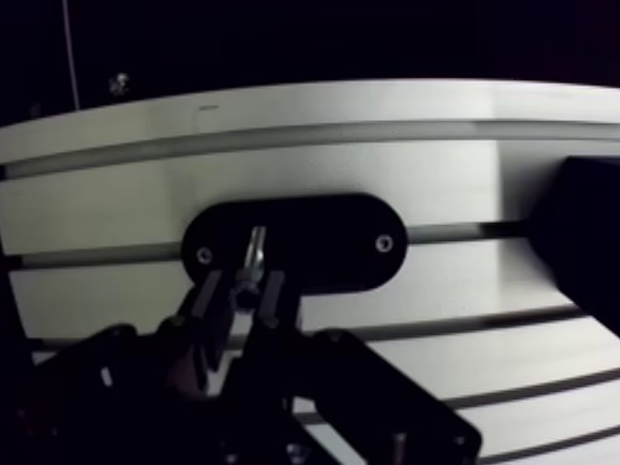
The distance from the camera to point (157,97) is 21.0 cm.
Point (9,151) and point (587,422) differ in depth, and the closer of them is point (9,151).
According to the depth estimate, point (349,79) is 20.9 cm from the camera.
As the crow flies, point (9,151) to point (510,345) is 29.1 cm.
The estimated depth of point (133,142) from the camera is 21.2 cm.
